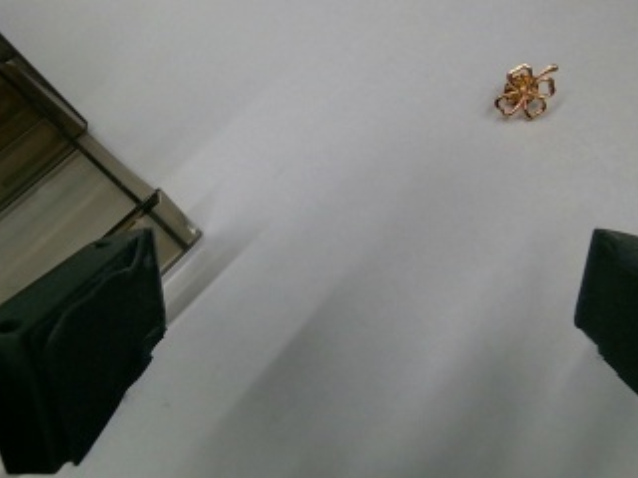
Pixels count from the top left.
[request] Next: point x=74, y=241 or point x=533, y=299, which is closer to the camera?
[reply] Point x=533, y=299.
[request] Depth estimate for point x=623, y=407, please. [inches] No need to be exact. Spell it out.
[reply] Four inches.
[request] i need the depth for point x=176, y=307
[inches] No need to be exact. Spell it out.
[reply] Five inches.
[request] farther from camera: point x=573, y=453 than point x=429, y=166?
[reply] No.
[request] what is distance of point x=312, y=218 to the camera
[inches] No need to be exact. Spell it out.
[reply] Six inches.
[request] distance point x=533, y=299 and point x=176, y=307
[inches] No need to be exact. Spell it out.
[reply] Four inches.
